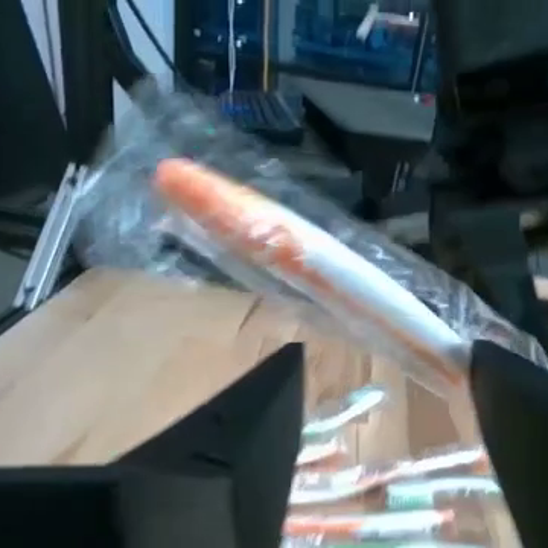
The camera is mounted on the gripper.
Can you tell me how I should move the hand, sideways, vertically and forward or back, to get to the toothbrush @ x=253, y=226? 3.2 cm left / 2.6 cm up / 1.4 cm forward
